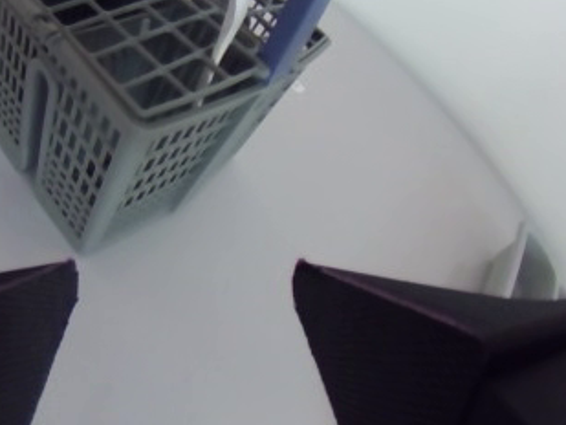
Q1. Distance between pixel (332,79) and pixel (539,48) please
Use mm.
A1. 335

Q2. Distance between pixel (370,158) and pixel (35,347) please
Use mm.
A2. 370

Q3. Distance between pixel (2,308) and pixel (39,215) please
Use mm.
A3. 166

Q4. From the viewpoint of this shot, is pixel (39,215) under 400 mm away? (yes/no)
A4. yes

